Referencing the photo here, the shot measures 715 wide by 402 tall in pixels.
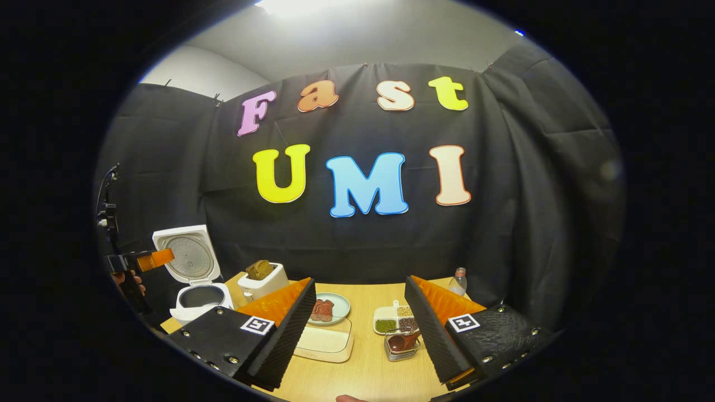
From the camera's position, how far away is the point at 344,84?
0.760 m

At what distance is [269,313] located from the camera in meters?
0.077

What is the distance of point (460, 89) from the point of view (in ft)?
2.266

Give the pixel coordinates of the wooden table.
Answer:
(368, 379)

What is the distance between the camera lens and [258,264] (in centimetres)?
54.0

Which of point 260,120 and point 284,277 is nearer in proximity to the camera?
point 284,277

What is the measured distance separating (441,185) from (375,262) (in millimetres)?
482

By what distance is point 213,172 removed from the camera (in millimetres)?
763

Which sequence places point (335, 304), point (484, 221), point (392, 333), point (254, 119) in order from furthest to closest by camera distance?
point (254, 119) → point (484, 221) → point (335, 304) → point (392, 333)

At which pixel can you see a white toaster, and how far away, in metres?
(261,279), 0.511 metres

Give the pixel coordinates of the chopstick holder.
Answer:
(397, 352)

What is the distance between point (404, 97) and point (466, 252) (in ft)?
3.003

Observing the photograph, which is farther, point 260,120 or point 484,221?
point 260,120

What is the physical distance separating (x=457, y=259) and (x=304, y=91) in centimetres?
125.8

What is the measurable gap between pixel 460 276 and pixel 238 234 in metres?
1.032

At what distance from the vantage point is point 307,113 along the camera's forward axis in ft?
2.522

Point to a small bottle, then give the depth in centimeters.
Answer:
(459, 282), 42.7 centimeters

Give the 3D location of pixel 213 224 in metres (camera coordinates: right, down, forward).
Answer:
(-0.850, 0.130, 0.783)

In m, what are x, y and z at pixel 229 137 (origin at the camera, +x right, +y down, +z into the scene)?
(-0.731, -0.430, 0.752)

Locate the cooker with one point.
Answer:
(198, 296)

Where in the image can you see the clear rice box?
(324,338)

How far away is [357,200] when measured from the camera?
2.500ft

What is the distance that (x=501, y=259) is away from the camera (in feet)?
2.036
